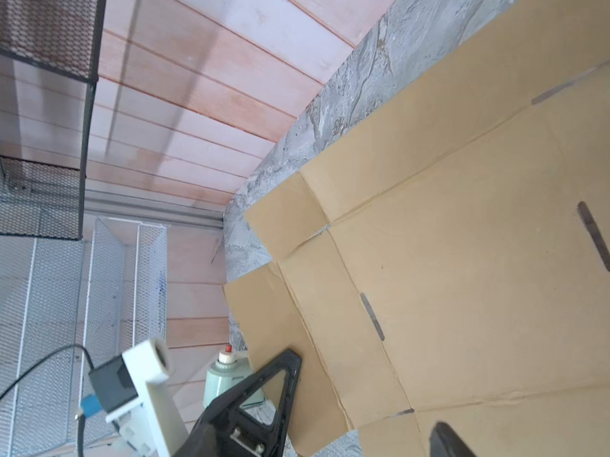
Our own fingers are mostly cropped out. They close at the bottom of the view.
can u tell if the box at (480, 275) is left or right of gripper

Right.

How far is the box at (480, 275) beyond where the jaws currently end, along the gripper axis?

Roughly 4.9 inches.

